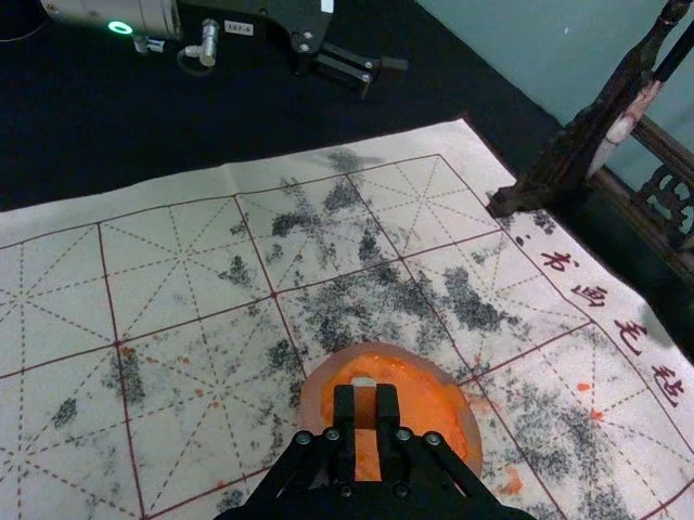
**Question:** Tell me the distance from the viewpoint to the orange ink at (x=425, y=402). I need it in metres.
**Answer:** 0.237 metres, roughly.

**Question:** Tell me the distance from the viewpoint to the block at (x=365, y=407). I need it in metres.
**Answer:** 0.152 metres, roughly.

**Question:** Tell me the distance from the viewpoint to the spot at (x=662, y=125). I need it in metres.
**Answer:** 0.372 metres, roughly.

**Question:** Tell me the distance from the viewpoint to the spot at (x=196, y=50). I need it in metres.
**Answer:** 0.256 metres, roughly.

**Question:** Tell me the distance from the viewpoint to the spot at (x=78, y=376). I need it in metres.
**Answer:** 0.240 metres, roughly.

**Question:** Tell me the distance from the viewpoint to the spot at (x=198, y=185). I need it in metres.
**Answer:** 0.340 metres, roughly.

